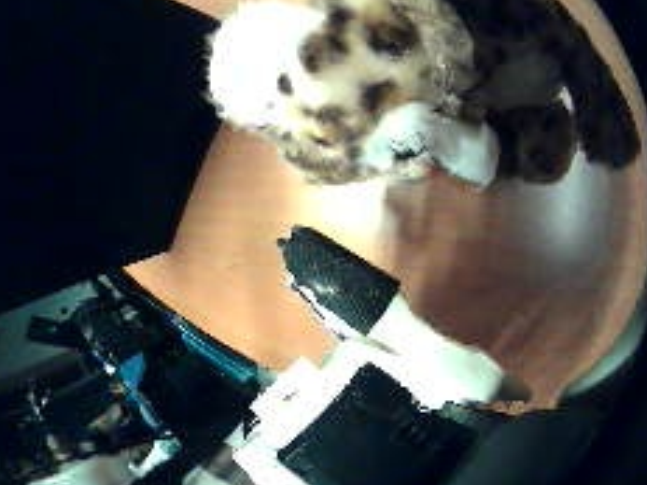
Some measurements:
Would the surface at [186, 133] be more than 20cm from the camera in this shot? No
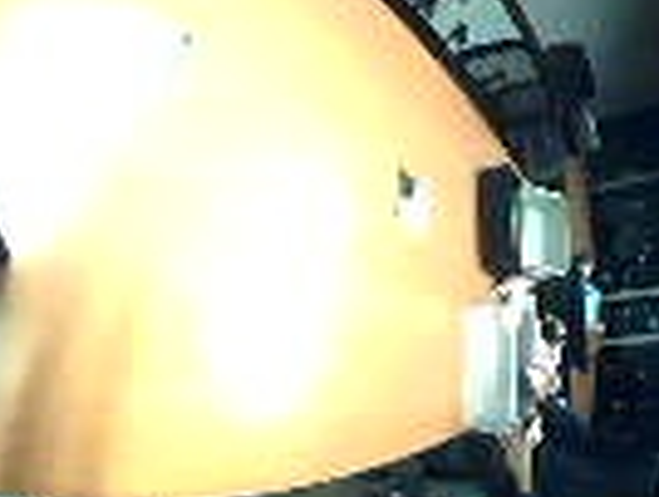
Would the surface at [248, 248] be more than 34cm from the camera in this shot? Yes
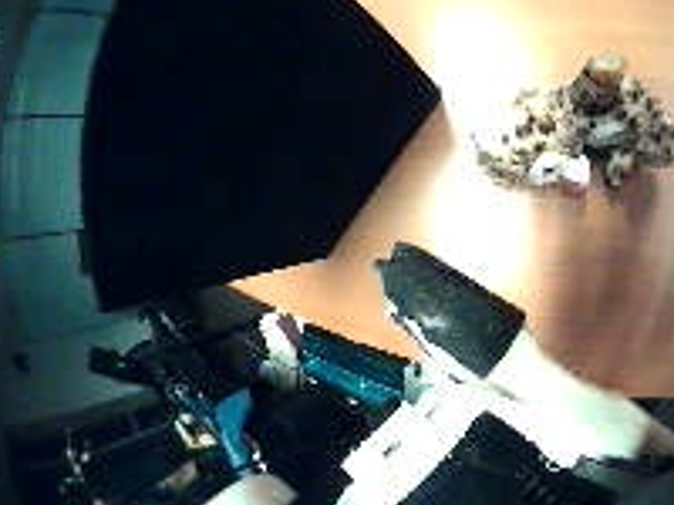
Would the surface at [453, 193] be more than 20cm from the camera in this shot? Yes
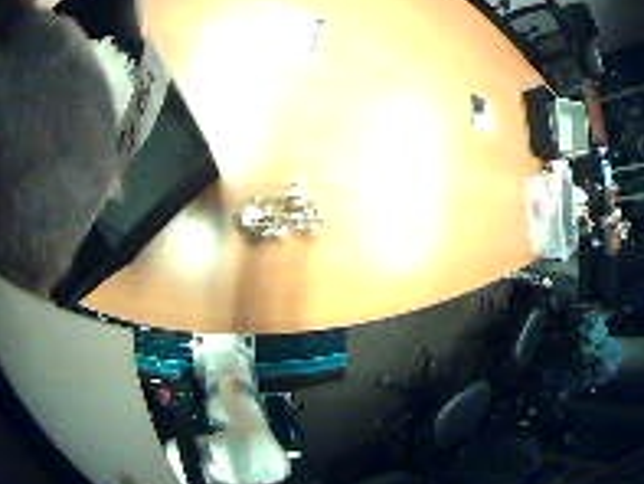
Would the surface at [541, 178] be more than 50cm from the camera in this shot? Yes
